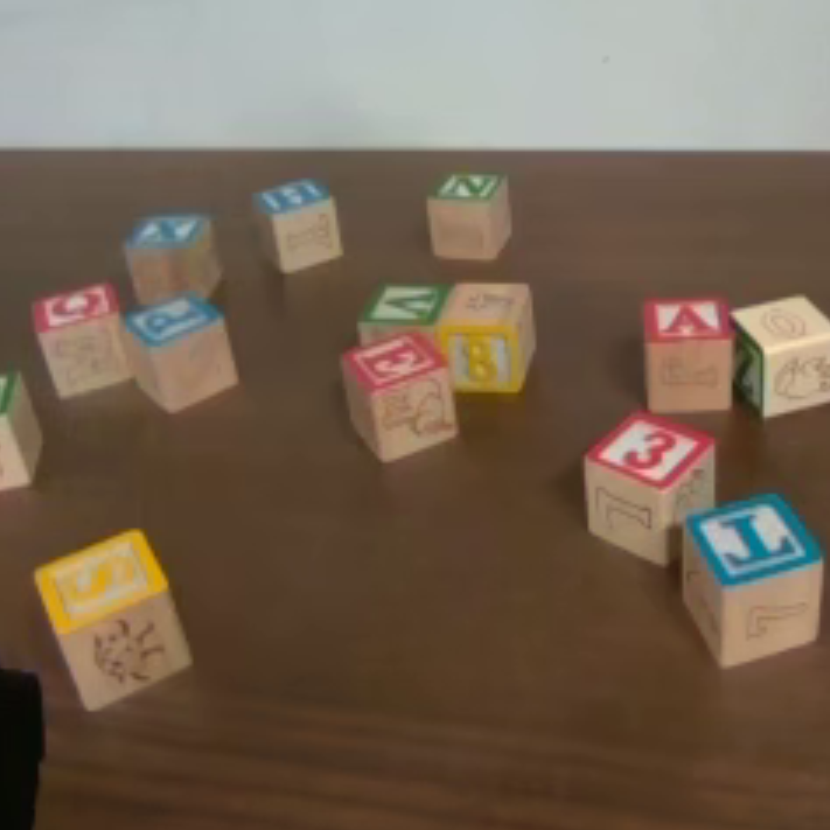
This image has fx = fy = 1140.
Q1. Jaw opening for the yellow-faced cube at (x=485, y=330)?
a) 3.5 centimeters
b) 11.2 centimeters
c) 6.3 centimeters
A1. a

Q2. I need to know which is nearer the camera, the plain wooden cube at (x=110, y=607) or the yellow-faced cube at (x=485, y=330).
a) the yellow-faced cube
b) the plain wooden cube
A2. b

